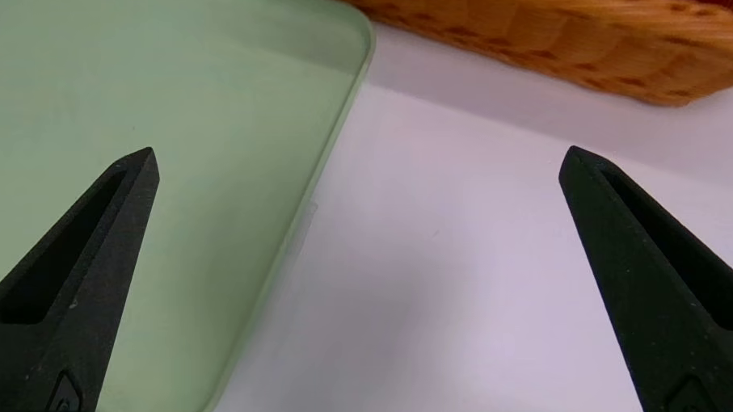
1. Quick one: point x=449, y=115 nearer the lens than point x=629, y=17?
No.
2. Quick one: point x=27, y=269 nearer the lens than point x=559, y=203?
Yes.
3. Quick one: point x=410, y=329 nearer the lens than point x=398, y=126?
Yes.
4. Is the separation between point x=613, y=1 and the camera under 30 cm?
Yes.
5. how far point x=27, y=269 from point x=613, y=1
23.7 cm.
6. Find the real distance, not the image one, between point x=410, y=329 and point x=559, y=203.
10.4 cm.
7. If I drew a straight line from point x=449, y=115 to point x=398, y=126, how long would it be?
3.0 cm.
